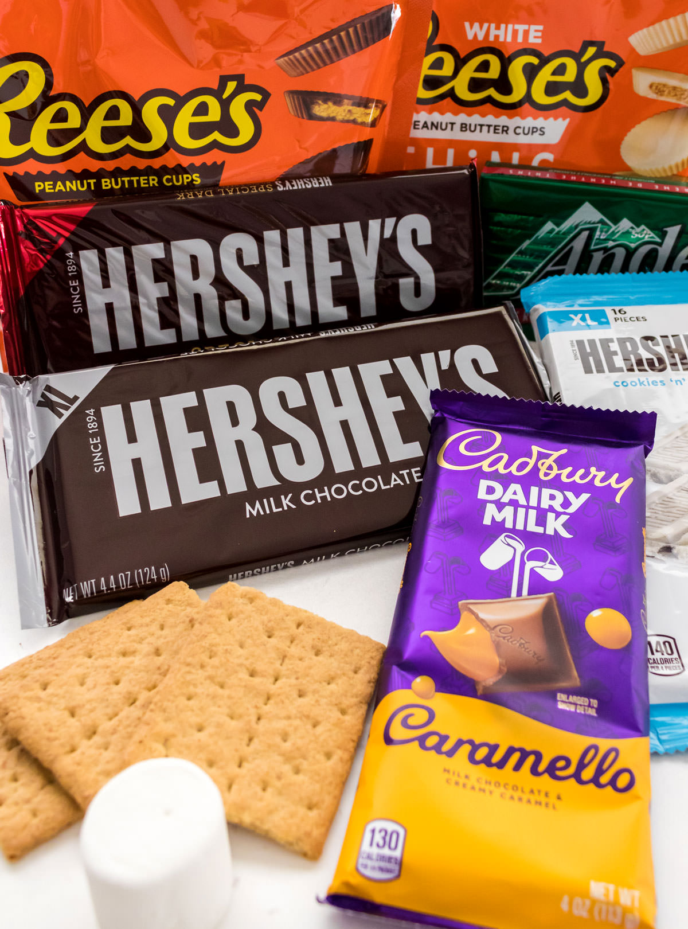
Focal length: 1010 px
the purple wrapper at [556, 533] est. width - 7.5 centimetres
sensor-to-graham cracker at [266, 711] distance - 30.1 centimetres
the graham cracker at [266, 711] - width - 7.3 centimetres
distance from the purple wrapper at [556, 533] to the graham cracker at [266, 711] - 10.7 centimetres
